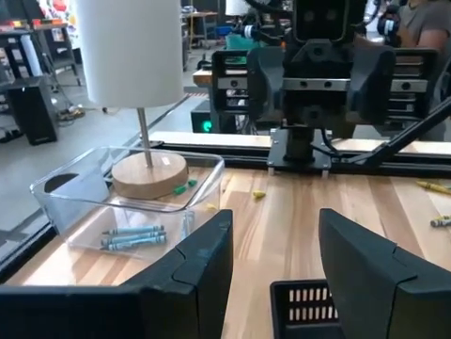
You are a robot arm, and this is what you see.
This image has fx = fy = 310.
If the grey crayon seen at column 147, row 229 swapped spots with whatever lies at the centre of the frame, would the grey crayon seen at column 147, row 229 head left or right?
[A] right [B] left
A
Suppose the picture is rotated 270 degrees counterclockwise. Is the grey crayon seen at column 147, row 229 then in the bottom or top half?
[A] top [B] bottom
A
